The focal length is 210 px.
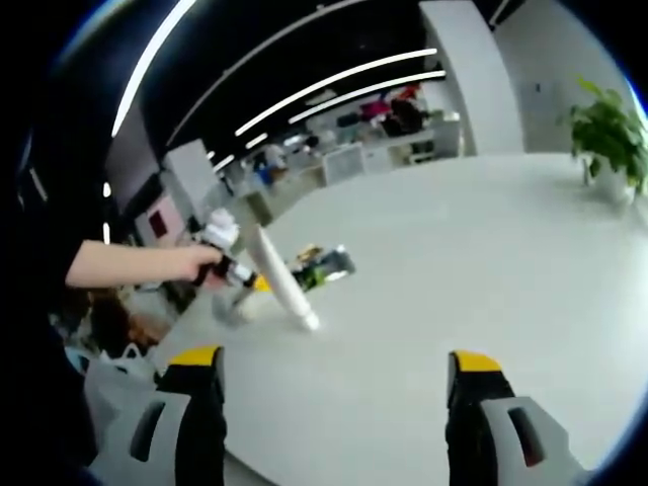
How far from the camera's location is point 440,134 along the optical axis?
5.714 feet

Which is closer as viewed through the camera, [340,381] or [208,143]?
[340,381]

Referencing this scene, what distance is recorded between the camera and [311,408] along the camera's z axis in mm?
209

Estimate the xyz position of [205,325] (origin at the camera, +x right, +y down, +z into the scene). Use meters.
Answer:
(-0.332, 0.182, 0.447)

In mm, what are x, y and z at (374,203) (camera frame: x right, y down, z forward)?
(124, -167, 695)

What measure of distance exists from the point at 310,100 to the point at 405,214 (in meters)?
5.213

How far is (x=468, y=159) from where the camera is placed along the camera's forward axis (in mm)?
792

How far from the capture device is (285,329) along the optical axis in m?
0.346

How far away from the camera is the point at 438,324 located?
0.247 m

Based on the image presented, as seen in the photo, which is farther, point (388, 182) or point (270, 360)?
point (388, 182)

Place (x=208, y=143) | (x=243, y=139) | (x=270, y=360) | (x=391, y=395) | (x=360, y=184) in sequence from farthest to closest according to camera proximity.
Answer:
1. (x=243, y=139)
2. (x=208, y=143)
3. (x=360, y=184)
4. (x=270, y=360)
5. (x=391, y=395)

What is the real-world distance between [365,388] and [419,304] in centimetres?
14.2

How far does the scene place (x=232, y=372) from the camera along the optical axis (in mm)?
294

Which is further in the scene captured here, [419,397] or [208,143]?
[208,143]

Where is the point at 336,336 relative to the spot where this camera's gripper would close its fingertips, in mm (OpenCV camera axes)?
(-11, 66, 169)

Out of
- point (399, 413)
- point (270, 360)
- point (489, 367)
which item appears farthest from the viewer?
point (270, 360)

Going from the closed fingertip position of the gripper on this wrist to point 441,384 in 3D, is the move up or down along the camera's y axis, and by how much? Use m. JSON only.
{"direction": "down", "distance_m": 0.086}

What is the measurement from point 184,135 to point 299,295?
5152mm

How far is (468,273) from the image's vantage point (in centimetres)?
29.2

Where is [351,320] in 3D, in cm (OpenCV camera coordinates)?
(2.3, 10.1, 31.3)

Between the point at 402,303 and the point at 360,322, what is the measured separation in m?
0.068

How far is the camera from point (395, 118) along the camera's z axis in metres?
3.621

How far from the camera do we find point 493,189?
47.8 centimetres

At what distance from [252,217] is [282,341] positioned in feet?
12.012

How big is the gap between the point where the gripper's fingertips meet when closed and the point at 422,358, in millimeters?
144

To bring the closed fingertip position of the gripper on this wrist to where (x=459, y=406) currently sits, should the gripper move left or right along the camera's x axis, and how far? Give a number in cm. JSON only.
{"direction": "right", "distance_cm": 3.1}

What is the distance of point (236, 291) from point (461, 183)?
0.753 metres
